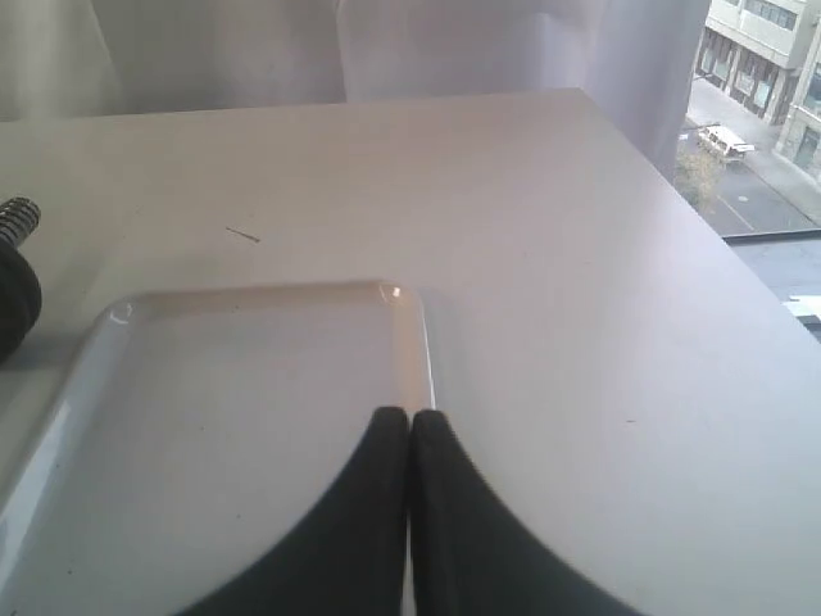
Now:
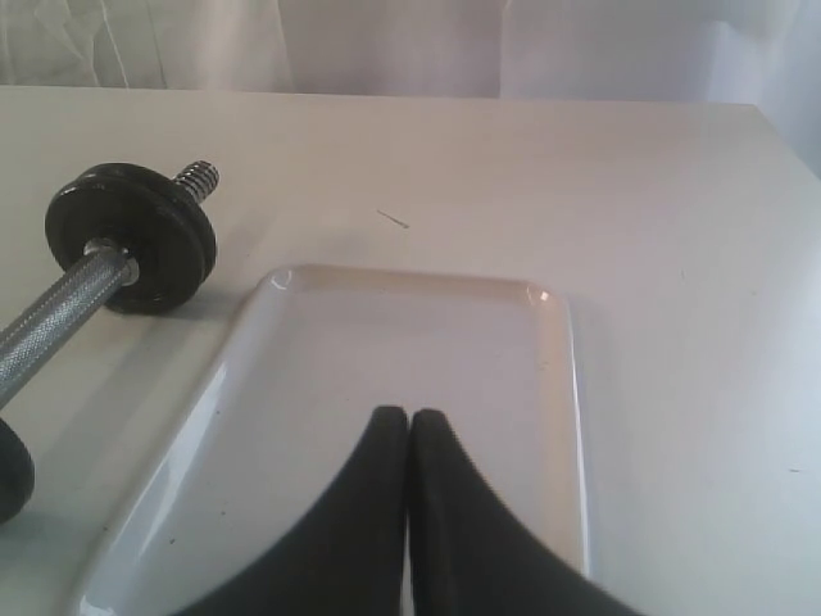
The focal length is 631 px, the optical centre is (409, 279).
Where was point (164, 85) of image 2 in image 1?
out of view
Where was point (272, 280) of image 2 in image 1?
[111, 315]
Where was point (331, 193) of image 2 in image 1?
[175, 214]
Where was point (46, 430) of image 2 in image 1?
out of view
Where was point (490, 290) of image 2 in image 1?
[345, 294]
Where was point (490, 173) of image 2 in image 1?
[339, 177]
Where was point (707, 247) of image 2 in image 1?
[544, 226]
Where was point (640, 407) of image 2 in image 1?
[491, 387]
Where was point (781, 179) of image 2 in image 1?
[606, 155]
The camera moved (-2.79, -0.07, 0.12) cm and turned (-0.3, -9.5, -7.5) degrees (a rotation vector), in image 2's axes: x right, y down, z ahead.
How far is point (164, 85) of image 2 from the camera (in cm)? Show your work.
In image 1: out of view, so can't triangulate
Estimated depth ~ 77.8 cm
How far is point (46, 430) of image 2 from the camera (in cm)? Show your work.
In image 1: out of view, so can't triangulate
Estimated depth ~ 33.9 cm
